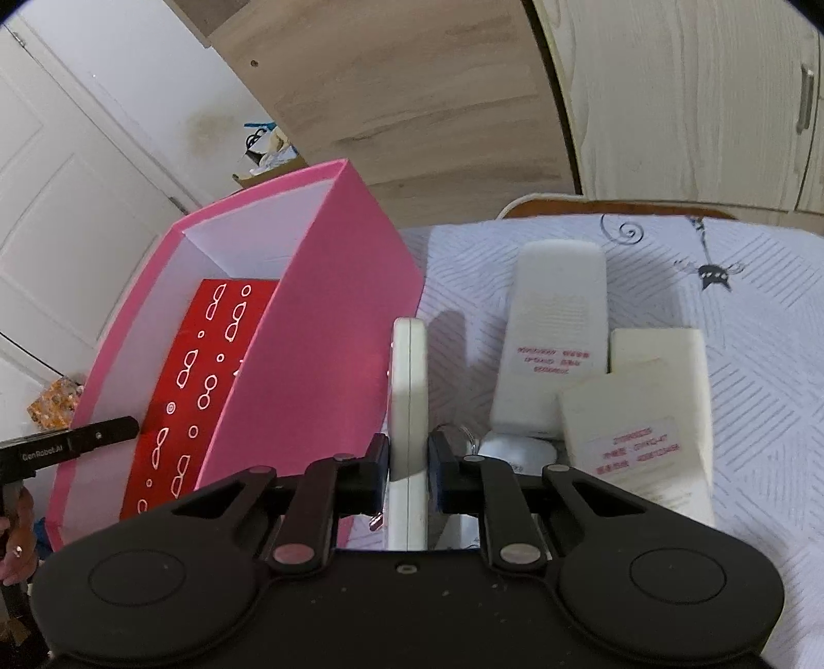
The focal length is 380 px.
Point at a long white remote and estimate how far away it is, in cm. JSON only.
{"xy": [408, 391], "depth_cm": 14.3}
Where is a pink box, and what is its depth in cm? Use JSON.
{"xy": [329, 319], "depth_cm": 17.4}
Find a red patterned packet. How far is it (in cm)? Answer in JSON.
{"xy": [200, 370], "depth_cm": 27.5}
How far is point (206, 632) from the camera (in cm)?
3.5
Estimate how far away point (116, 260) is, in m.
1.021
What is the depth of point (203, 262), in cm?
31.0
